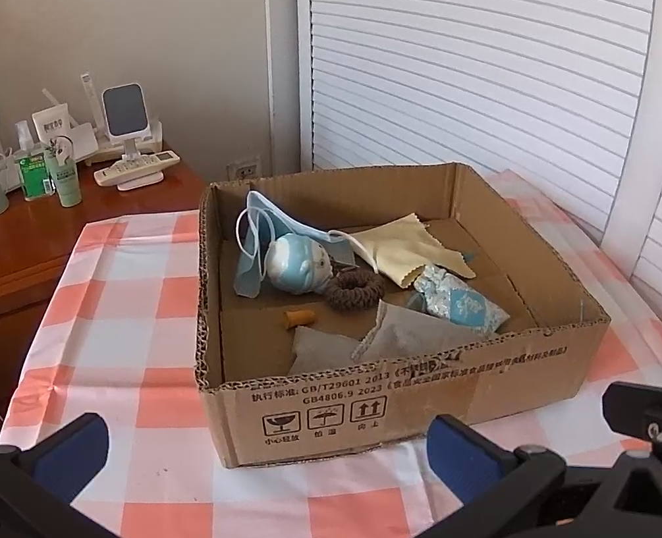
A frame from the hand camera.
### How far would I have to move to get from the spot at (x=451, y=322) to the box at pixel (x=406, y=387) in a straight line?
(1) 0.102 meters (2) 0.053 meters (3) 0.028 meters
(1)

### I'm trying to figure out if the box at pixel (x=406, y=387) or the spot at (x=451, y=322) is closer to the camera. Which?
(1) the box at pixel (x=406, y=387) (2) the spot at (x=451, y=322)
(1)

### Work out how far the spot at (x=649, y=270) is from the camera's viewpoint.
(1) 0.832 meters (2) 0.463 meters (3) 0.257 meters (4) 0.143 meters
(2)

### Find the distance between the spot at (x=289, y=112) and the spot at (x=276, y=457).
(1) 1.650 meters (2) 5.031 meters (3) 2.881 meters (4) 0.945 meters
(4)

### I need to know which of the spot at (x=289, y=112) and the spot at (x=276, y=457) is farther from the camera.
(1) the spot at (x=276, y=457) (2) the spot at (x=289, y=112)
(2)

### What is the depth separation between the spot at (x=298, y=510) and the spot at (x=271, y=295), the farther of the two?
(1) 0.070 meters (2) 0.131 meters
(2)

